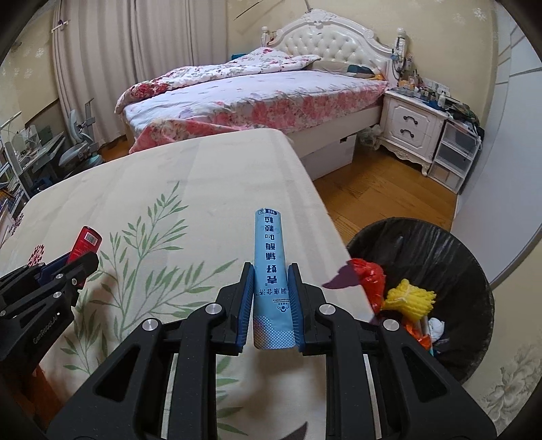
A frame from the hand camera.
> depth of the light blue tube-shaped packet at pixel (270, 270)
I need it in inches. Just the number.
4.5
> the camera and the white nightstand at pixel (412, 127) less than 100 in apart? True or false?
True.
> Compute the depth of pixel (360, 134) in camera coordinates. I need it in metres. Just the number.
1.348
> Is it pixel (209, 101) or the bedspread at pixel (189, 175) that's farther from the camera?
pixel (209, 101)
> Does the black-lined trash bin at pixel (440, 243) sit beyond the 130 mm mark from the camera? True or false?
True.
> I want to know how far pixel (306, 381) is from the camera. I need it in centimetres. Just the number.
9.9
